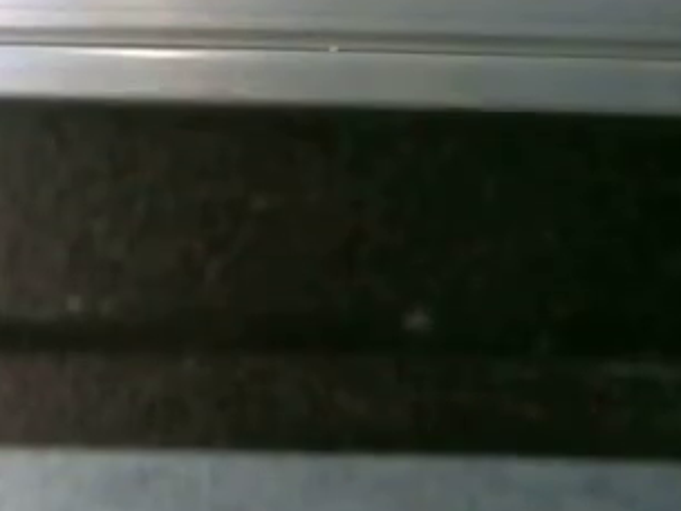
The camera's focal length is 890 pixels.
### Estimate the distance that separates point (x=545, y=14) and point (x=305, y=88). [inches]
2

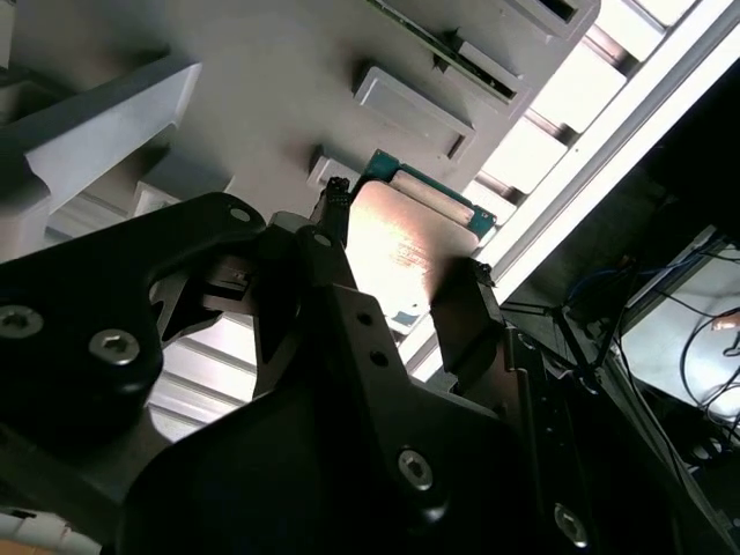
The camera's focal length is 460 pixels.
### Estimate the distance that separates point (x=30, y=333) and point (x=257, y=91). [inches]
7

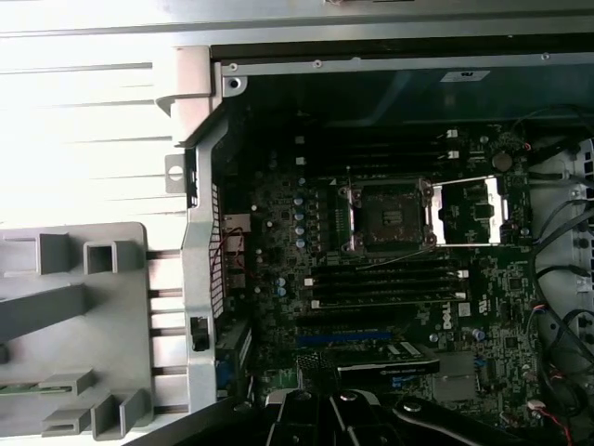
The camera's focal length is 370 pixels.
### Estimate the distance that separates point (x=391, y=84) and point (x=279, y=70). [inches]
3

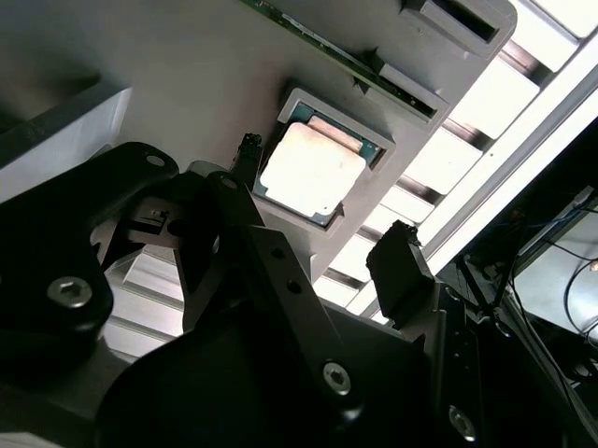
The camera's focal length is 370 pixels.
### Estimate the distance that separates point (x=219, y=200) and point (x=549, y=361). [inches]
49

